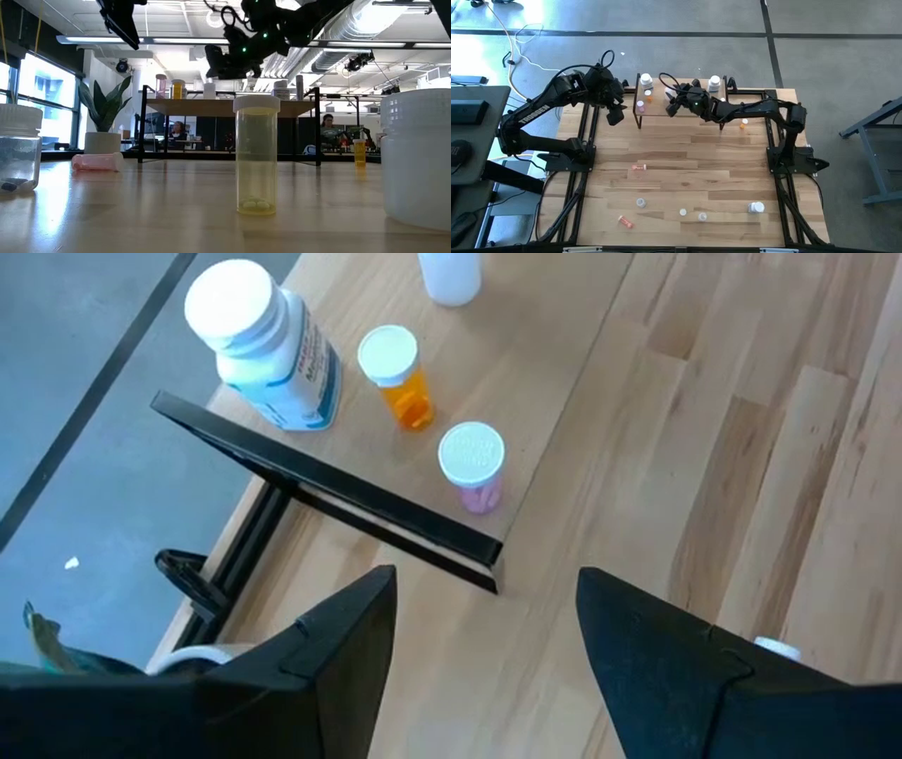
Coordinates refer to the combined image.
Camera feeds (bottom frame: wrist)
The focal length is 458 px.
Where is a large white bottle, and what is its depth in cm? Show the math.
Position in the image: (263, 348)
Edge pixels: (220, 376), (310, 321)
Span in the image = sqrt((310 - 220)^2 + (376 - 321)^2) = 105 px
Real span ≈ 4.8 cm
Distance = focal length * real span / span in the image = 458 * 4.8 / 105 = 20.9 cm
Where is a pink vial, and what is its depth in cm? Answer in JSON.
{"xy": [475, 464], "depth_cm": 18.4}
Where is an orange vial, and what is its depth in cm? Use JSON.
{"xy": [396, 374], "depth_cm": 19.3}
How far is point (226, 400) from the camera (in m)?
0.262
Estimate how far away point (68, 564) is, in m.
1.363
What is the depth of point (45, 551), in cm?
138.3
